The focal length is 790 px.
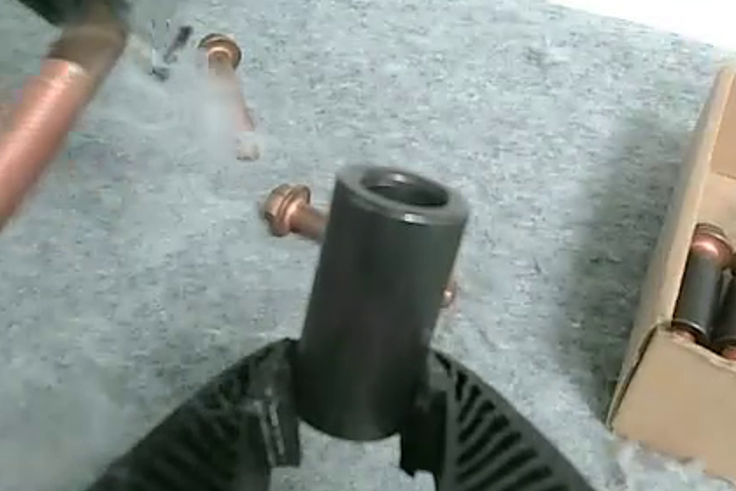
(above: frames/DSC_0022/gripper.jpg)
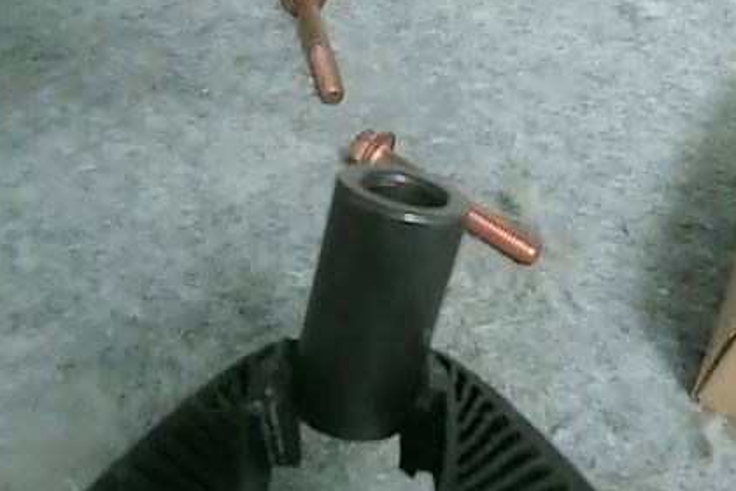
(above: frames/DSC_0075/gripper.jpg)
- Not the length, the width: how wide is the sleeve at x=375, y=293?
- 1.8cm
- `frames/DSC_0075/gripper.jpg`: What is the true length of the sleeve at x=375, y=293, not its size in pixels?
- 4.0cm
